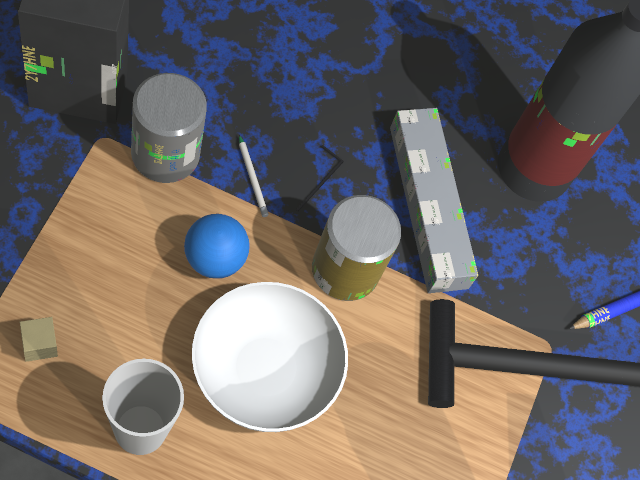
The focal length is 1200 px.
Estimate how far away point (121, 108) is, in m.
1.316
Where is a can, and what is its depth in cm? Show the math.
Pixel: (355, 247)
Endpoints: (323, 231), (387, 264)
Apparent size = sqrt((387 - 323)^2 + (264 - 231)^2) = 72 px
True size ≈ 7.2 cm
Distance from the camera = focal length * true size / apparent size = 1200 * 7.2 / 72 = 120.0 cm
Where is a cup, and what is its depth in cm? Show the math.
Pixel: (142, 404)
Endpoints: (117, 440), (163, 364)
Apparent size = sqrt((163 - 117)^2 + (440 - 364)^2) = 89 px
True size ≈ 8.5 cm
Distance from the camera = focal length * true size / apparent size = 1200 * 8.5 / 89 = 114.6 cm
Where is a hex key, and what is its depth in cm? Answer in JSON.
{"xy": [324, 180], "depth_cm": 131.6}
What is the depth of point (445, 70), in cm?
140.5
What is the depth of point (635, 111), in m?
1.424
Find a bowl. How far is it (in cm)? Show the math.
Pixel: (269, 357)
Endpoints: (192, 357), (347, 357)
Apparent size = 347 - 192 = 155 px
True size ≈ 15.4 cm
Distance from the camera = focal length * true size / apparent size = 1200 * 15.4 / 155 = 119.2 cm
